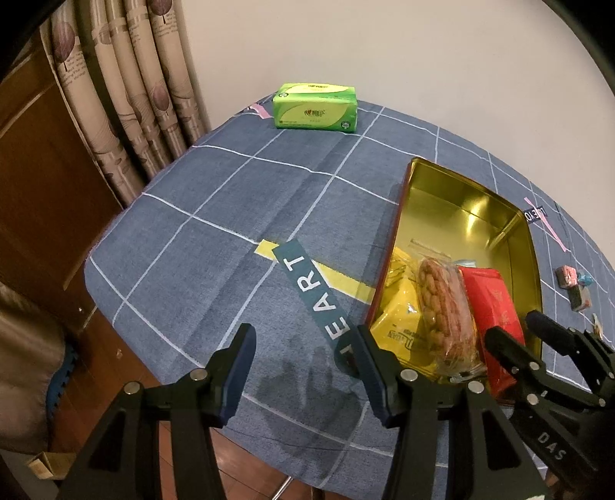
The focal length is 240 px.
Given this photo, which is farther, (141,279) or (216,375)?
(141,279)

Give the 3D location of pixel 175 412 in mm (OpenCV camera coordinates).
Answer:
(-39, 44, 54)

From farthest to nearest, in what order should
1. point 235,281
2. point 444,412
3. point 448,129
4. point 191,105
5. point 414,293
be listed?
1. point 191,105
2. point 448,129
3. point 235,281
4. point 414,293
5. point 444,412

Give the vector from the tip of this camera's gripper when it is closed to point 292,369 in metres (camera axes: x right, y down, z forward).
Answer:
(-0.008, 0.047, 0.042)

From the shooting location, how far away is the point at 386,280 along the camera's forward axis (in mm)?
167

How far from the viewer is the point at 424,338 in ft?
0.475

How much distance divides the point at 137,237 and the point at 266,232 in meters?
0.170

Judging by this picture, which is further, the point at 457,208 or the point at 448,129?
the point at 448,129

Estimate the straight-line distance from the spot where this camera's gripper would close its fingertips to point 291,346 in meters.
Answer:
0.061

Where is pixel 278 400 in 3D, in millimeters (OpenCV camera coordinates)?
(-19, 104, 160)

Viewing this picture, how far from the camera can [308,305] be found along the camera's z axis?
0.655ft

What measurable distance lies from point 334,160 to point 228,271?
8.06 inches

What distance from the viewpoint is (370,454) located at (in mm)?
135

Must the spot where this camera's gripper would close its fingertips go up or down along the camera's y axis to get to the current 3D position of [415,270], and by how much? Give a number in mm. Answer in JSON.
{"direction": "up", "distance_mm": 30}

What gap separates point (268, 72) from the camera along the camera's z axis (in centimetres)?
46.2

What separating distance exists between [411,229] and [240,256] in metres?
0.183

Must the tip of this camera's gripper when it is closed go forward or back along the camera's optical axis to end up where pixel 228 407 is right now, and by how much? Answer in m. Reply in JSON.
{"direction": "back", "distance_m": 0.064}

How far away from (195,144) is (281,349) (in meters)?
0.365

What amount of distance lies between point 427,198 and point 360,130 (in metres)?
0.175

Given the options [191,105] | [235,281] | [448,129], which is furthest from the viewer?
[191,105]

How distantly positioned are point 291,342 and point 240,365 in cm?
10.1

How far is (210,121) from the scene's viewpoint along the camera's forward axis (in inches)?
27.35

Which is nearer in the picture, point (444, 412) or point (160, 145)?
point (444, 412)

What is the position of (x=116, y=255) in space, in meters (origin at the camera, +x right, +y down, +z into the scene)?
(-0.236, -0.013, 0.230)

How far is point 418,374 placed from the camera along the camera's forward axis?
7.2 cm

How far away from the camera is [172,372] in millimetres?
168

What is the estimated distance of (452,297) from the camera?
13.9 centimetres
